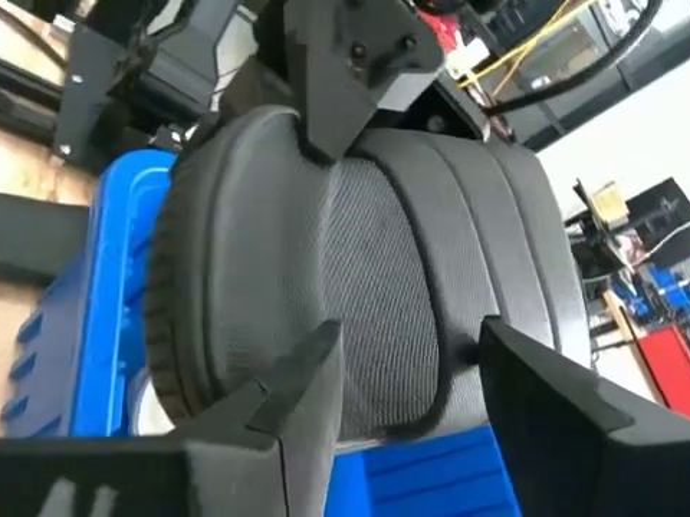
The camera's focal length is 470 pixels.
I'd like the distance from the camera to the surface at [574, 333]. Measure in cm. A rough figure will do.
14 cm

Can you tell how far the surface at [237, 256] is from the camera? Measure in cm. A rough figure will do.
11 cm

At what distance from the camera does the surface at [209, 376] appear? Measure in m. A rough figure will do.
0.10 m

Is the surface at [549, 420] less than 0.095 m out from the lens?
yep

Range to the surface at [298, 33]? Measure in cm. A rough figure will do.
15 cm

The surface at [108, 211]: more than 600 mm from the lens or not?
nope

